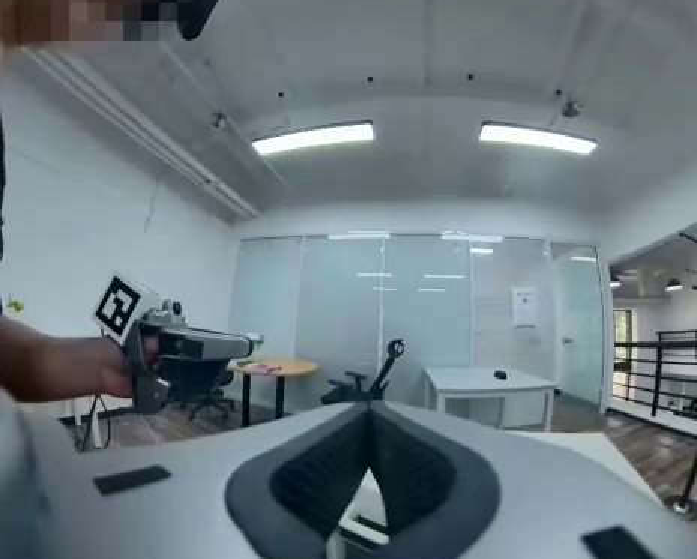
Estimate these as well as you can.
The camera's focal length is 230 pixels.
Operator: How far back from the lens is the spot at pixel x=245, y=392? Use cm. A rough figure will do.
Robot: 200 cm
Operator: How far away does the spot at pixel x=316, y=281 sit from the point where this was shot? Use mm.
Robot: 2984 mm
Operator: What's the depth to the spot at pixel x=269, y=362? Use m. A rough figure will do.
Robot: 2.20 m
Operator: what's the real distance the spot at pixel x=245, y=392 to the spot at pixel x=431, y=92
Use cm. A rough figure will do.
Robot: 372 cm
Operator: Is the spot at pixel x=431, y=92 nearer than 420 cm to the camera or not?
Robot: Yes
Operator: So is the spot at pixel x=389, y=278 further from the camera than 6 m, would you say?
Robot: No
